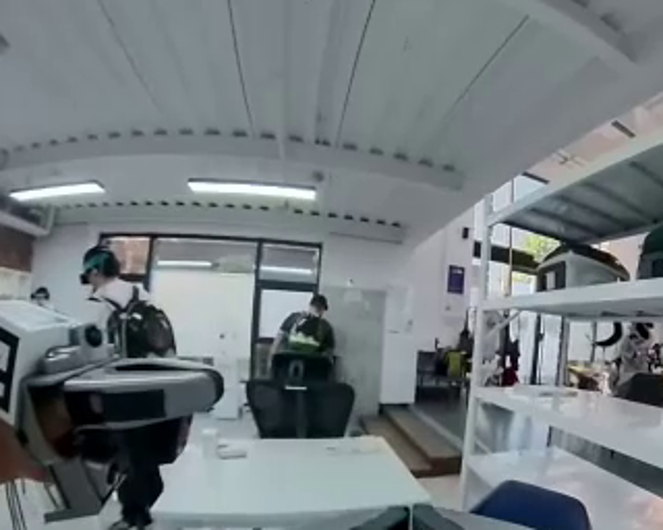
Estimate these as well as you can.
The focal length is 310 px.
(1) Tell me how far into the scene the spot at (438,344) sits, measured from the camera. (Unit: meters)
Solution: ~4.81 m
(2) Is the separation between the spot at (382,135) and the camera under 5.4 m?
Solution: Yes
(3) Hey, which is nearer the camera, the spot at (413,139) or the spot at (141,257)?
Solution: The spot at (413,139)
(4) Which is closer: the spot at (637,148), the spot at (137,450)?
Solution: The spot at (137,450)
